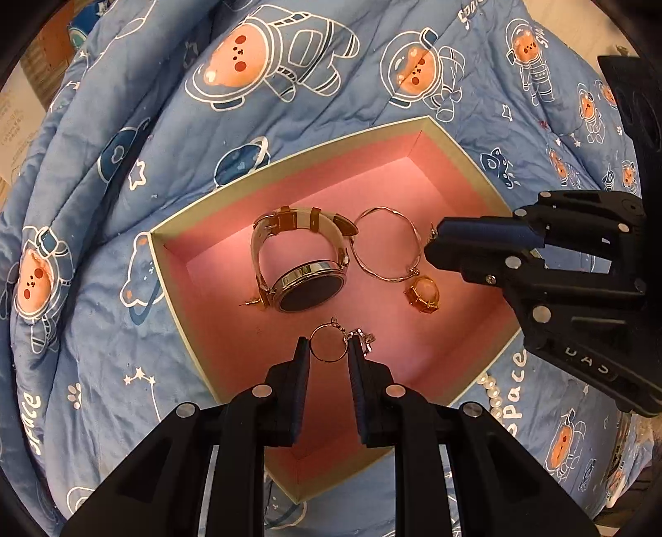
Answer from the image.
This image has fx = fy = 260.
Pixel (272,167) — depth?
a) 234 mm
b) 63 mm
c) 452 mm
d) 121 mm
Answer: d)
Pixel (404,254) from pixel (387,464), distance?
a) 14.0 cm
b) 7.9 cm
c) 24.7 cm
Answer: a)
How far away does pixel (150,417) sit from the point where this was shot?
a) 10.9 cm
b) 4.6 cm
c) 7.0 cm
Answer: a)
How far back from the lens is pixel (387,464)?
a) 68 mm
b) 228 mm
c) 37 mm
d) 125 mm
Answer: d)
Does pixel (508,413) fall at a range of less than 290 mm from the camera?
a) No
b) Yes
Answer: b)
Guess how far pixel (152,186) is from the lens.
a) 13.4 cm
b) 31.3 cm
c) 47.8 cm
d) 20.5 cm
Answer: a)
